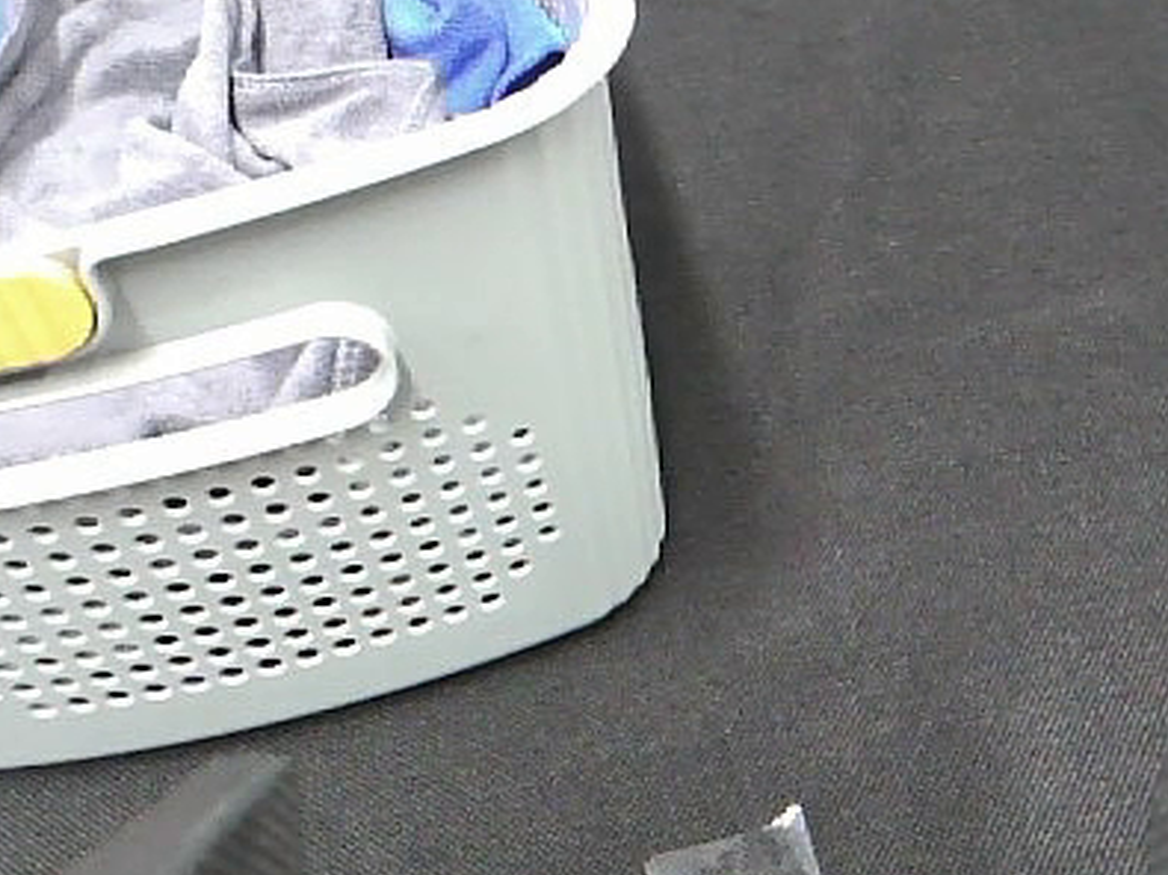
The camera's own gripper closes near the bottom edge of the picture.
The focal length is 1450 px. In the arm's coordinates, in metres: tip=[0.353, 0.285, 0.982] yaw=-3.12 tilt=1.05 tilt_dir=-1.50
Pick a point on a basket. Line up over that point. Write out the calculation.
Basket: at (249, 572)
Where the gripper would land: below the picture
Error right in the picture: about -0.129 m
Error up in the picture: about 0.159 m
Picture right, in the arm's axes = (cos(yaw), sin(yaw)) = (cos(-3.12), sin(-3.12)) = (-1.000, -0.022)
Picture up, in the arm's axes = (-sin(yaw), cos(yaw)) = (0.022, -1.000)
Move = error right * picture right + error up * picture up = -0.129 * (-1.000, -0.022) + 0.159 * (0.022, -1.000) = (0.132, -0.156) m
Goal = tip + move = (0.353, 0.285) + (0.132, -0.156) = (0.485, 0.129) m
Distance to move = sqrt(0.132^2 + (-0.156)^2) = 0.204 m
Lined up before moving (within 0.02 m)? 0.204 >= 0.02, so no
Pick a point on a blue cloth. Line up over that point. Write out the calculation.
Blue cloth: at (465, 25)
Where the gripper would land: below the picture
Error right in the picture: about -0.098 m
Error up in the picture: about 0.381 m
Picture right, in the arm's axes = (cos(yaw), sin(yaw)) = (cos(-3.12), sin(-3.12)) = (-1.000, -0.022)
Picture up, in the arm's axes = (-sin(yaw), cos(yaw)) = (0.022, -1.000)
Move = error right * picture right + error up * picture up = -0.098 * (-1.000, -0.022) + 0.381 * (0.022, -1.000) = (0.106, -0.379) m
Goal = tip + move = (0.353, 0.285) + (0.106, -0.379) = (0.459, -0.094) m
Distance to move = sqrt(0.106^2 + (-0.379)^2) = 0.394 m
Lined up before moving (within 0.02 m)? 0.394 >= 0.02, so no
